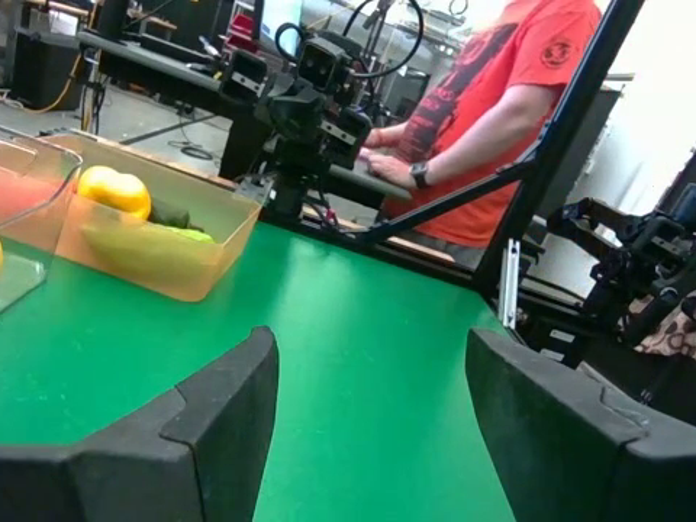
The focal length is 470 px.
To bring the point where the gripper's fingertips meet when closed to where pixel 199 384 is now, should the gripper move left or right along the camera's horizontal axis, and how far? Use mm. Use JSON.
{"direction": "left", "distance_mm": 30}

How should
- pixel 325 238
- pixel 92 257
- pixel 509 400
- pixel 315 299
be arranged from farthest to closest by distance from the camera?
pixel 325 238 → pixel 315 299 → pixel 92 257 → pixel 509 400

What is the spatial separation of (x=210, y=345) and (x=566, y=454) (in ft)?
1.21

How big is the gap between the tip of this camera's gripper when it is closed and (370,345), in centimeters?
40.5

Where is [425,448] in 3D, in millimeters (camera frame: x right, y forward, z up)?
(63, 382, -153)

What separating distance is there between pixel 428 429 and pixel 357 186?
746mm

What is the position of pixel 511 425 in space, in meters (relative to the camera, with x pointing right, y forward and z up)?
(0.029, 0.085, -0.030)

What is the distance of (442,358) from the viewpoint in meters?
0.54

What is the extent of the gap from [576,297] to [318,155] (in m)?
0.61

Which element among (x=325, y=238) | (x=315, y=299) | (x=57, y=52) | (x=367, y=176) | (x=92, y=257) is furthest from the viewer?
(x=57, y=52)

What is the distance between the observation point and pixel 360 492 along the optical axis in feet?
1.03

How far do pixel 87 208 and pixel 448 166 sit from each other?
77.9 centimetres

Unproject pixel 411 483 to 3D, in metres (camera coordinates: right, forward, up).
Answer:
(0.046, 0.341, -0.162)

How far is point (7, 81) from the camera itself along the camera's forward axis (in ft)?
11.63

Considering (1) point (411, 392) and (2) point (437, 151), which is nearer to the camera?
(1) point (411, 392)

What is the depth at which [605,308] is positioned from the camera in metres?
0.86

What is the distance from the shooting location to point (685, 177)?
277.9 cm

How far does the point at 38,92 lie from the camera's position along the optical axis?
11.704 feet

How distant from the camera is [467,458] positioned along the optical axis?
1.278 ft

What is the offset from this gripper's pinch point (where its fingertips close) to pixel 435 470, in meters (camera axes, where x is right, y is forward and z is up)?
(0.061, 0.253, -0.142)

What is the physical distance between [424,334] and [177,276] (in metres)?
0.30

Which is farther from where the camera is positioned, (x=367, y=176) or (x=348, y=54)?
(x=367, y=176)

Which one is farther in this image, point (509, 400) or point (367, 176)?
point (367, 176)

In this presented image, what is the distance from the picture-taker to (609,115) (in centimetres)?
384.7

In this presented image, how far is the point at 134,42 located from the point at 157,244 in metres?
0.88

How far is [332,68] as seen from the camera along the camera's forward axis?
553mm

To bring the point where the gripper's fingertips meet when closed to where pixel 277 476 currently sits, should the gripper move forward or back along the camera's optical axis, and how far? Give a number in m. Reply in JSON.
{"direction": "forward", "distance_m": 0.191}
